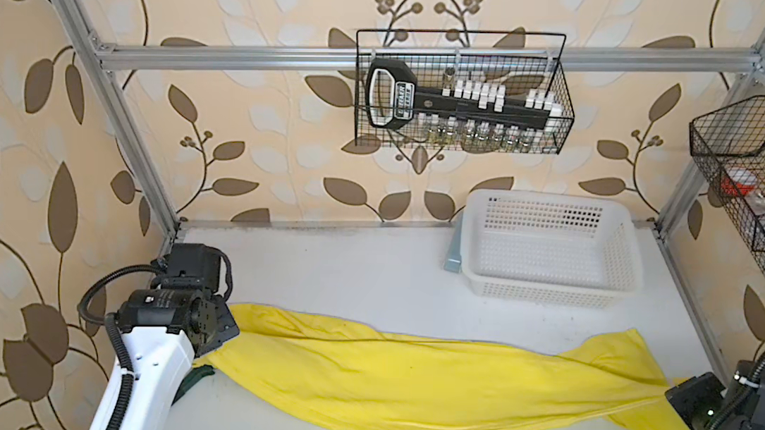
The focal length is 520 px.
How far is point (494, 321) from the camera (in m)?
1.065
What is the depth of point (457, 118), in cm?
87.6
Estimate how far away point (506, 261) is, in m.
1.160
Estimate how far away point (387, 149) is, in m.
1.126
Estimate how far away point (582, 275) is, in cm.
113.4
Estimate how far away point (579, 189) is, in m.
1.192
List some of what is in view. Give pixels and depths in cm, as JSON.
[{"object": "white plastic perforated basket", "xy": [572, 252], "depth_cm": 118.0}, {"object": "black tool with white sockets", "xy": [394, 100], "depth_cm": 87.2}]
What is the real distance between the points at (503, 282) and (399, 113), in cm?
38.4
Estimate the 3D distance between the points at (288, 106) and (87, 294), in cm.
53.8
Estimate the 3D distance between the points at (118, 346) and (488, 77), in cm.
77.8
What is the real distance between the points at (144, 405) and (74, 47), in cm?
75.2
